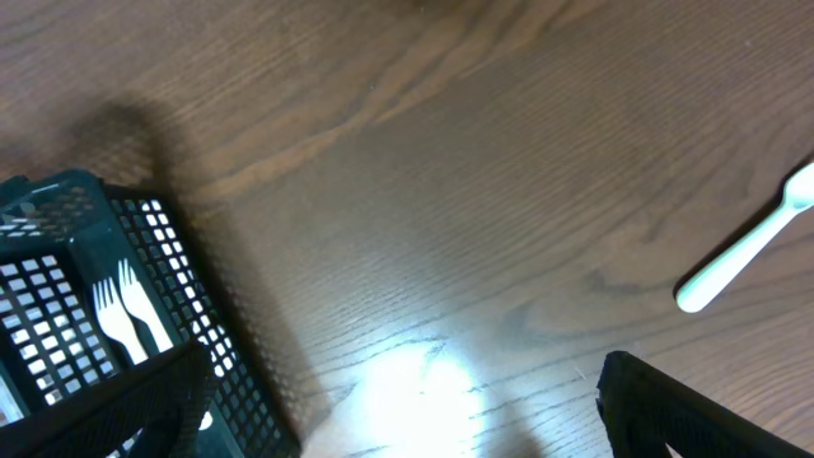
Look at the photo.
Input: For an arm entering from the left edge of the camera's view, which of the white spoon at pixel (710, 280) or the fork at pixel (111, 316) is first in line?
A: the fork B: the white spoon
Output: A
Input: A cursor meant for the fork at pixel (111, 316) was placed on the white spoon at pixel (710, 280) by mistake. Which direction, as seen in this photo, corrects it: right or left?
A: right B: left
Output: B
